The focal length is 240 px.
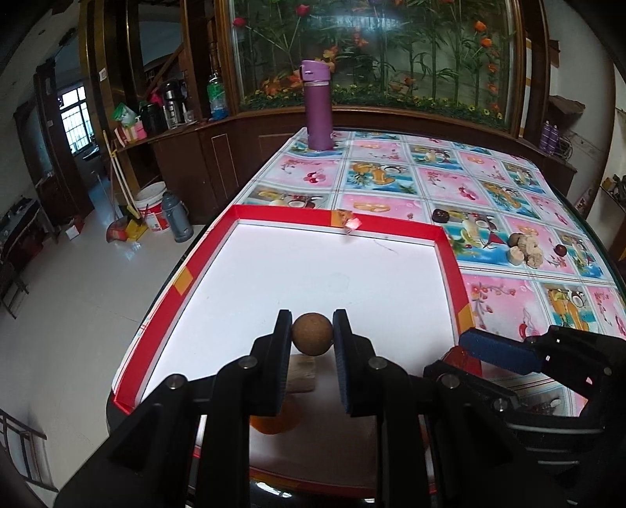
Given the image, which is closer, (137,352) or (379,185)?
(137,352)

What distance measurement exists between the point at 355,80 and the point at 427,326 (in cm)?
139.4

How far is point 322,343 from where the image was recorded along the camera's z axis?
0.106 meters

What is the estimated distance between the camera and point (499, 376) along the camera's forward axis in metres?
0.142

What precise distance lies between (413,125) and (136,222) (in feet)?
7.136

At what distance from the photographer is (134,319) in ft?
3.473

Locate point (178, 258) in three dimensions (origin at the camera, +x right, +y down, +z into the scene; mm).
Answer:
(-861, 2, 1402)

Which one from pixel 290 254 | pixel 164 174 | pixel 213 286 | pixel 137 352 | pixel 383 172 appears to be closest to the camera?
pixel 137 352

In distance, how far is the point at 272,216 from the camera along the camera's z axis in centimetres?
29.1

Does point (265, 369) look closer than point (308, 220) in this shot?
Yes

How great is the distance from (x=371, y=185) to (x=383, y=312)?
9.97 inches

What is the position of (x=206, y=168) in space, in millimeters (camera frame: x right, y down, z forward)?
(-651, -558, 1334)

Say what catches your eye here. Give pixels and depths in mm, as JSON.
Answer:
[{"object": "bucket", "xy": [150, 213], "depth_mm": 1489}, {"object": "grey jug", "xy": [176, 222], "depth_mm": 1433}, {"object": "round brown fruit", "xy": [312, 338], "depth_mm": 106}, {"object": "purple flask", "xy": [319, 105], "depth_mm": 458}, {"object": "red-rimmed white tray", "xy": [336, 220], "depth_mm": 274}]

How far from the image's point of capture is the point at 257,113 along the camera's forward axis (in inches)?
46.40

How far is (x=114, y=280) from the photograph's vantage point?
4.200ft

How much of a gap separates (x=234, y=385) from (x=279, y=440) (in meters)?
0.104

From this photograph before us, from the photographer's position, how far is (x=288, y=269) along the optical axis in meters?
0.245

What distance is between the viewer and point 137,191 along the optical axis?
158.1 cm
